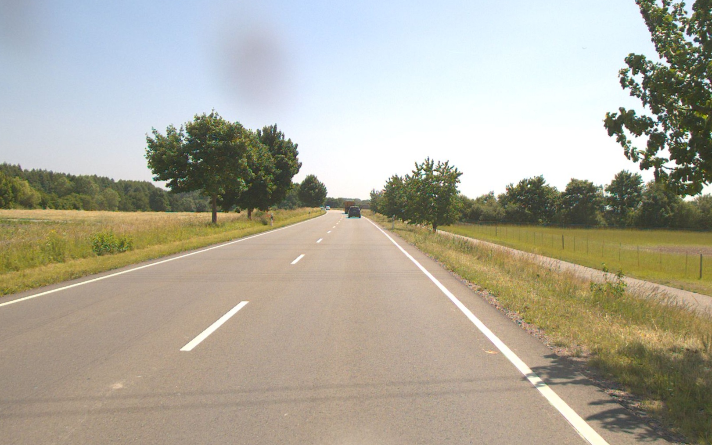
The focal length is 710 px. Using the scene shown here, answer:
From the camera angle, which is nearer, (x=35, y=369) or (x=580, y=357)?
(x=35, y=369)

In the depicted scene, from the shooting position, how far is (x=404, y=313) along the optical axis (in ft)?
34.2

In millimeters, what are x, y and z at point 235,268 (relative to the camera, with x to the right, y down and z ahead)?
(-3034, 1092, 17972)

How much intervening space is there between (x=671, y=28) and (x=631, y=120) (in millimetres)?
1126

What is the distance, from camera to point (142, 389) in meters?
6.06

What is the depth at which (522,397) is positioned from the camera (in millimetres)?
5886

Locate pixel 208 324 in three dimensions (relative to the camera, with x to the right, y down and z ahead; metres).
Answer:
(-1.92, 1.28, 9.37)

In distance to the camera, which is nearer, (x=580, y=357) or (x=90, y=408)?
(x=90, y=408)

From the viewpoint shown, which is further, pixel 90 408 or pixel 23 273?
pixel 23 273

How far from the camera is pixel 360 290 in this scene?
1323 cm

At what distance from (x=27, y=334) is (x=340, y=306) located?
448 cm

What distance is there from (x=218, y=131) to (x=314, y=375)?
3775 cm

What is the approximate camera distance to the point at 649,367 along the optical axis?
7.00 metres

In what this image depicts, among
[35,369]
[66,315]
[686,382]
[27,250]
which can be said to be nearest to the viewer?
[686,382]

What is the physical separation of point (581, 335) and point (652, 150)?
236 centimetres

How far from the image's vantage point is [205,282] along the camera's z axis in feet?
47.2

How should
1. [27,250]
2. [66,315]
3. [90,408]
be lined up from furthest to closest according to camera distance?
[27,250]
[66,315]
[90,408]

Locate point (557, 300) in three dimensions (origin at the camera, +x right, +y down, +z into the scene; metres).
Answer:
(3.59, 1.32, 12.52)

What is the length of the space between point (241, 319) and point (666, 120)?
592 centimetres

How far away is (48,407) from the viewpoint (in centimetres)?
556

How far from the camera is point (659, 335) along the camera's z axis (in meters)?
8.96

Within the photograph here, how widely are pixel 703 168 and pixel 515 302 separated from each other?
4.34m

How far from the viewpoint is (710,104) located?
765 centimetres
